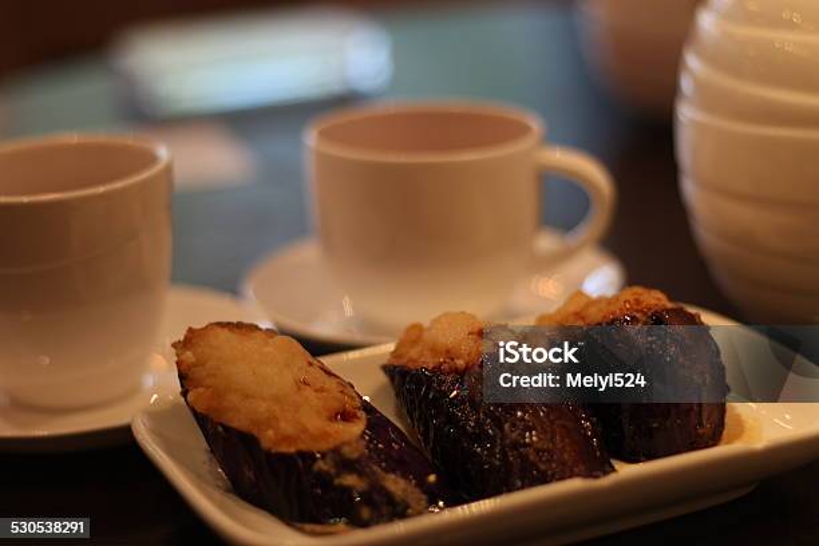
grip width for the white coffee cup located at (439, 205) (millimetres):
71
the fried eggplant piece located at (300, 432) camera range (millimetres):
396
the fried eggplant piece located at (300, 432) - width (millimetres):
40
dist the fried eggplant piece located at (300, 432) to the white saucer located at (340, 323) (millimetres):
154
